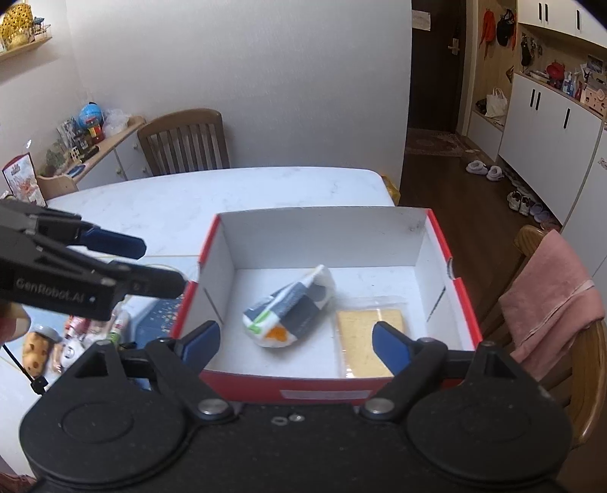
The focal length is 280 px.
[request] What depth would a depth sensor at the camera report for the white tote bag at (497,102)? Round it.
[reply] Looks like 1.85 m.
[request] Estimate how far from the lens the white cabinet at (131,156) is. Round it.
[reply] The camera is 1.10 m from the white cabinet at (131,156).
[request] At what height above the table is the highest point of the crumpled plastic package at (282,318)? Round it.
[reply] Its top is 0.08 m up.
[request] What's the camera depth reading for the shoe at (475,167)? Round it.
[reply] About 2.00 m.
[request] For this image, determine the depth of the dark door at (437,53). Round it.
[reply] About 1.99 m from the camera.
